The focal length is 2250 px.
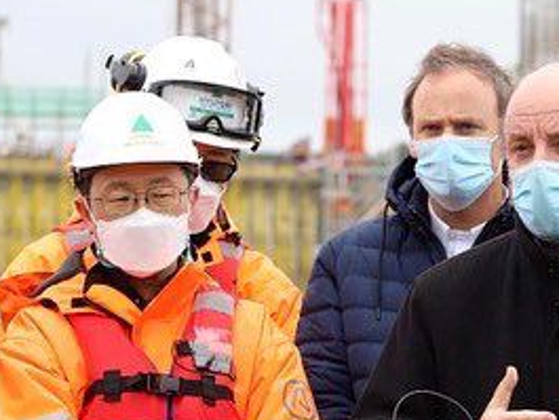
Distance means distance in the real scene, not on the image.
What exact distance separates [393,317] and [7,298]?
0.99 meters

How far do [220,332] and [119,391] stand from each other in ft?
0.99

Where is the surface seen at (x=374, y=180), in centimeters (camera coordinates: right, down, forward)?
(276, -86, 6546)

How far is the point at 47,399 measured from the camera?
5.15m

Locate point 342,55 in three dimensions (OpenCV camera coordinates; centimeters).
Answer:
(201, -488, 7148)

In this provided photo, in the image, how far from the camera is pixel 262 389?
5283 millimetres

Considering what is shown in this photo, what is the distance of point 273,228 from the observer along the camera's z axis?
66564mm

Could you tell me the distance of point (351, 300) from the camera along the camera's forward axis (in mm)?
5709

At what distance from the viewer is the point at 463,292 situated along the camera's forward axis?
4.82m

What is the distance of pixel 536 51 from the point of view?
151 feet

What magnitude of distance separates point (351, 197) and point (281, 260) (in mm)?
2913

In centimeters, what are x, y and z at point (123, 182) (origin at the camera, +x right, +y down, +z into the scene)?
(-37, -6, 537)

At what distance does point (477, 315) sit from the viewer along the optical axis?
15.7 ft

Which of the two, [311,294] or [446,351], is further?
[311,294]

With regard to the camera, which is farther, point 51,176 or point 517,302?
point 51,176

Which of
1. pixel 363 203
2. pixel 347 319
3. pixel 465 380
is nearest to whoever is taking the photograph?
pixel 465 380

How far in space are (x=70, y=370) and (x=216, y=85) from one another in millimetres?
1166

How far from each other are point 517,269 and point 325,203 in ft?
203

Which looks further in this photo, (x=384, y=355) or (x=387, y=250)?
(x=387, y=250)

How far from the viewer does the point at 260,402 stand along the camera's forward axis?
17.3 ft

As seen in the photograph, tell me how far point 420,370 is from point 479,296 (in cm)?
20

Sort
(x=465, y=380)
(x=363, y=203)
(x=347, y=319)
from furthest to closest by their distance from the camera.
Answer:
(x=363, y=203) → (x=347, y=319) → (x=465, y=380)

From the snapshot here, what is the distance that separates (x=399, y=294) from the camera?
18.8 ft
